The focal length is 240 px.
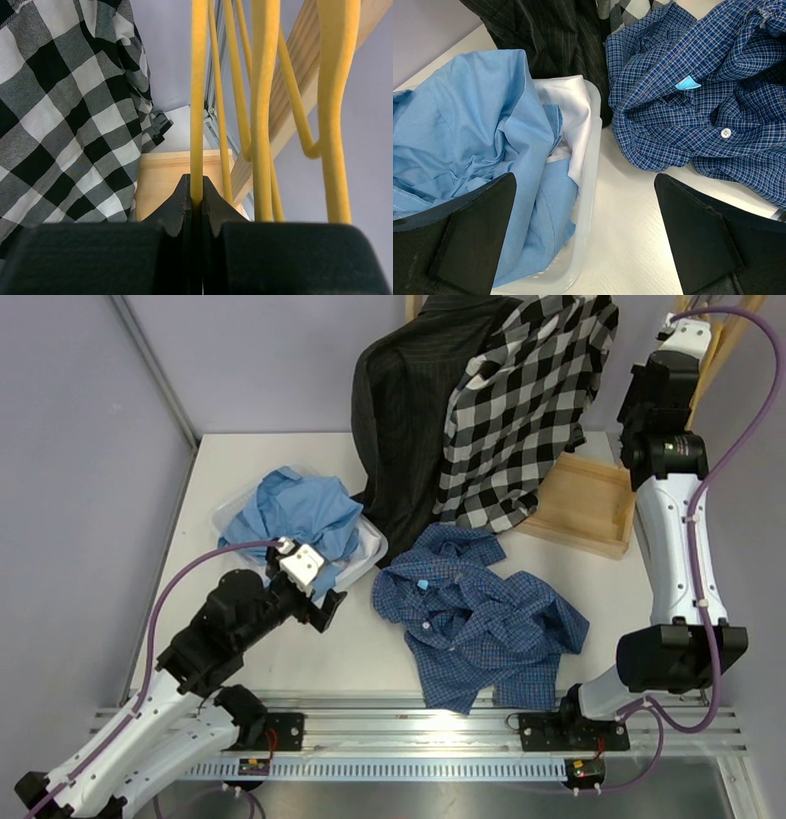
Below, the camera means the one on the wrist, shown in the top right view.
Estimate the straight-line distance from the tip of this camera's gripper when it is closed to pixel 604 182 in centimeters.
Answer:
23.0

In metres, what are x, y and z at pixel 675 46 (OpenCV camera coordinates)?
(0.097, -0.118, 0.271)

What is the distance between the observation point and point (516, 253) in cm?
23.6

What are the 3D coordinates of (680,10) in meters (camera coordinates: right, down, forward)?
(0.162, -0.251, 0.425)

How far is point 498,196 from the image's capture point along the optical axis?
0.119 metres

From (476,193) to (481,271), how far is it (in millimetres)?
33

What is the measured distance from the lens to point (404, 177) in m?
0.293

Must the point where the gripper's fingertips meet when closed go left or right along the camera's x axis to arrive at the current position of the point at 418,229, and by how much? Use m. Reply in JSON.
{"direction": "left", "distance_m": 0.045}

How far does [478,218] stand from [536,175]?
15.1 centimetres

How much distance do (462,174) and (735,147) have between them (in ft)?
1.123

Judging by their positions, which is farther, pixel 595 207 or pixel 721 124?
pixel 595 207

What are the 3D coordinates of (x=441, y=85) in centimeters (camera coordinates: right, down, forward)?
(-18.2, -7.9, 29.0)

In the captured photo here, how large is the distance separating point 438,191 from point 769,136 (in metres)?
0.401

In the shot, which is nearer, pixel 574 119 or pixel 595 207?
pixel 574 119

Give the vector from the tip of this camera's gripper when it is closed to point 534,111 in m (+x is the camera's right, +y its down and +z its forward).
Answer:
(-0.058, -0.060, 0.103)

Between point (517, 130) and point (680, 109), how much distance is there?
0.207 m

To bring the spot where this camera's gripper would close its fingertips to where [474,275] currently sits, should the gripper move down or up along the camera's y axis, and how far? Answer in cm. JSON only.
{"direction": "down", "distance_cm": 3.1}

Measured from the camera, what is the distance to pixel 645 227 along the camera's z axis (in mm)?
339

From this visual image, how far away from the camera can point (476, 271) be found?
0.316 feet

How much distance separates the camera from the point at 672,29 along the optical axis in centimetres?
39.2

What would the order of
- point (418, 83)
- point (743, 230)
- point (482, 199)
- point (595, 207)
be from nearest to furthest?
point (743, 230) → point (482, 199) → point (595, 207) → point (418, 83)

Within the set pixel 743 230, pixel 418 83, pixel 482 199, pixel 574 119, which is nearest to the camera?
pixel 743 230

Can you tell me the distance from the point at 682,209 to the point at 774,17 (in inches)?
9.02

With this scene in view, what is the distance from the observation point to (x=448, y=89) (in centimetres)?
28.9

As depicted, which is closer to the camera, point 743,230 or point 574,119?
point 743,230

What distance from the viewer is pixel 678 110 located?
0.314 metres

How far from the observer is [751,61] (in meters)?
0.254
